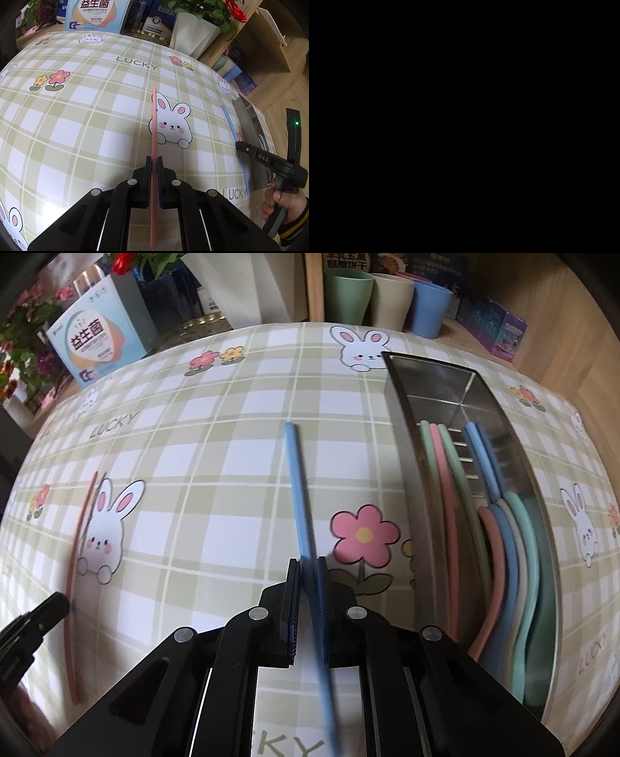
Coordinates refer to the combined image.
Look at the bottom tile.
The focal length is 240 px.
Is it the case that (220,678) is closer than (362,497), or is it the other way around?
(220,678)

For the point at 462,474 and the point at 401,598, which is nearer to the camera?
the point at 401,598

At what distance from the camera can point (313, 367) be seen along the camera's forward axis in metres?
0.208

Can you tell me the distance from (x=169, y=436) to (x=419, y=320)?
408mm

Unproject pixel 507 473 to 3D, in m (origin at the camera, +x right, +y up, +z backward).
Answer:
(0.146, 0.027, -0.125)

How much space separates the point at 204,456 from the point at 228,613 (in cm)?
11.3

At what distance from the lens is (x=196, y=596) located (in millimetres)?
124

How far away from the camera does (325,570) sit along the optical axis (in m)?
0.105

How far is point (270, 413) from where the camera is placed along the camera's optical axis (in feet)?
0.590

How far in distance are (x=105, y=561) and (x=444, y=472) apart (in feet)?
0.852

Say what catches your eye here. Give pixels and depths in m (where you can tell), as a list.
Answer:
- pink chopstick (74, 544)
- blue chopstick (296, 478): 0.152 m
- steel tray (403, 416): 0.124 m

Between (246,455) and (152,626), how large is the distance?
5.28 inches

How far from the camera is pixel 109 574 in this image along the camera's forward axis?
0.130 m

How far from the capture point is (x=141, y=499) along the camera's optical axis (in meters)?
0.155

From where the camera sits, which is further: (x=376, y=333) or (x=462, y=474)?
(x=376, y=333)

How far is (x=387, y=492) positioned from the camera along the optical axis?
145mm

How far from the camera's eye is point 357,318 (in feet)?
0.849

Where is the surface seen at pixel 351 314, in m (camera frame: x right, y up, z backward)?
(0.066, 0.278, -0.251)
